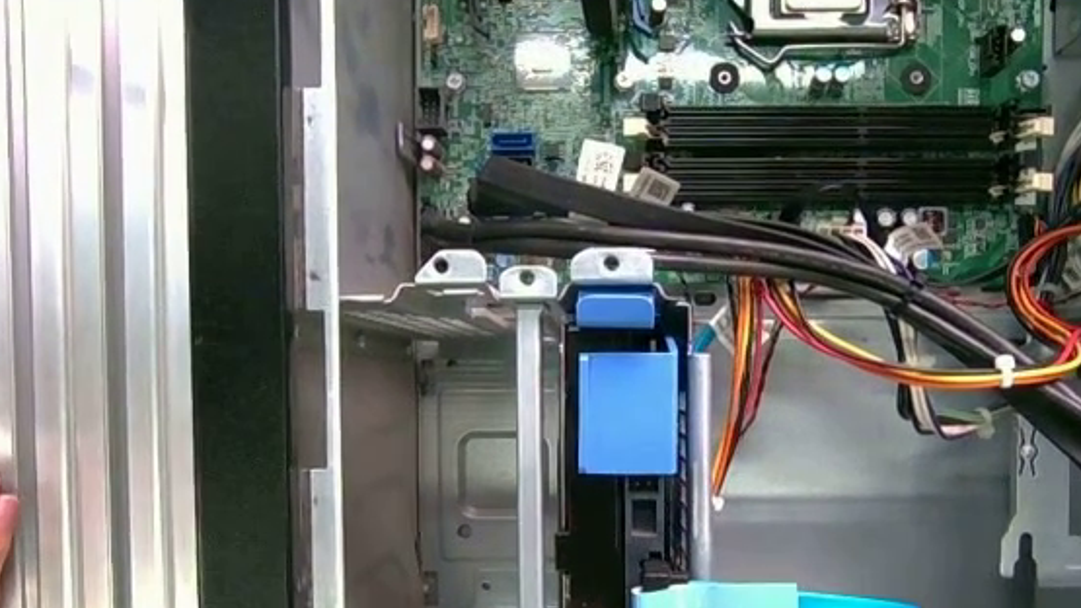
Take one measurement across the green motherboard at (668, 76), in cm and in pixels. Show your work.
True size ≈ 24.4 cm
Endpoints: (421, 76), (1043, 76)
Size in pixels = 1043 − 421 = 622 px
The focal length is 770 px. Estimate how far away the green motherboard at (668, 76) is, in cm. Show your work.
Distance from the camera = focal length × true size / size in pixels = 770 × 24.4 / 622 = 30.2 cm
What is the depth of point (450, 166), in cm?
30.4
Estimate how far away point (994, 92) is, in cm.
30.1
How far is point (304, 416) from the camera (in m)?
0.15
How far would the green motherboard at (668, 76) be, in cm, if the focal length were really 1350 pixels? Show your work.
Distance from the camera = focal length × true size / size in pixels = 1350 × 24.4 / 622 = 53.0 cm
